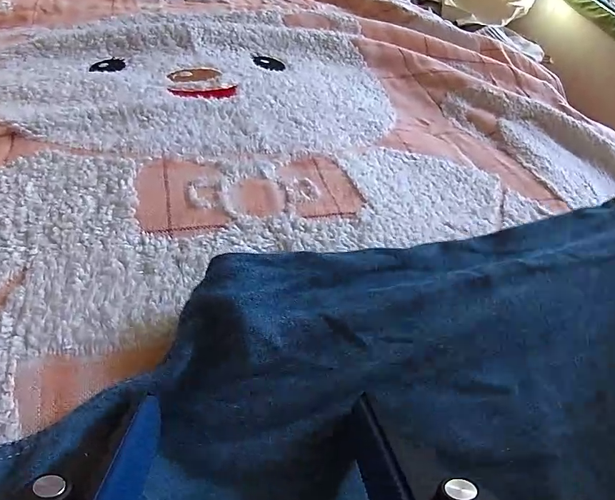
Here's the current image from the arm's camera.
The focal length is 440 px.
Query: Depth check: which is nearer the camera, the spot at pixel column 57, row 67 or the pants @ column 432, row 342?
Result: pants @ column 432, row 342
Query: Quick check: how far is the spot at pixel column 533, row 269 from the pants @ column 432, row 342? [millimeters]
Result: 69
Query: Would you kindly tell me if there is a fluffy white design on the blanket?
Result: Yes, there is.
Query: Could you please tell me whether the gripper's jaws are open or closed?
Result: They are open.
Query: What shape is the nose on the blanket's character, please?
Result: It is oval.
